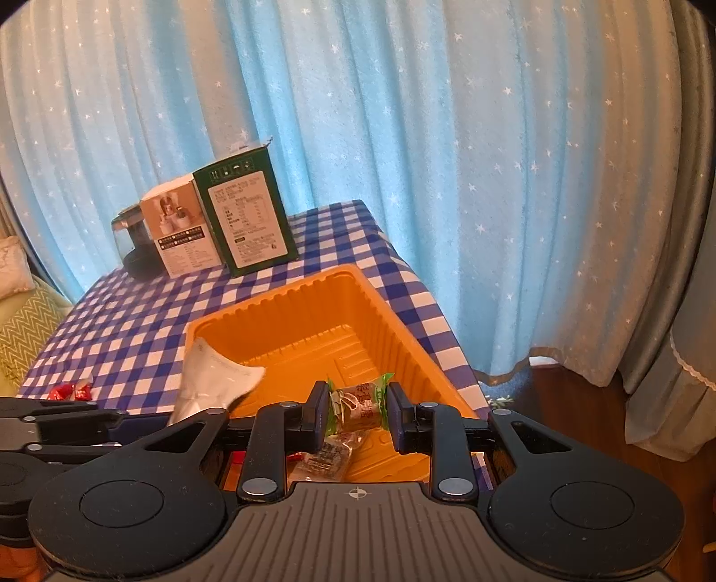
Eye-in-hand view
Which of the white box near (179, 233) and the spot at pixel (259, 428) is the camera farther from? white box near (179, 233)
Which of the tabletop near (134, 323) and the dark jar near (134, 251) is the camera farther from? dark jar
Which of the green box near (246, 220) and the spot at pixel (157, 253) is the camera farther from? spot at pixel (157, 253)
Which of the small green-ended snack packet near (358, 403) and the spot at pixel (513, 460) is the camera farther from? small green-ended snack packet near (358, 403)
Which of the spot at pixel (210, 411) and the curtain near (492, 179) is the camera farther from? curtain near (492, 179)
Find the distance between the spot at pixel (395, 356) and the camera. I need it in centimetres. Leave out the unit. 29.5
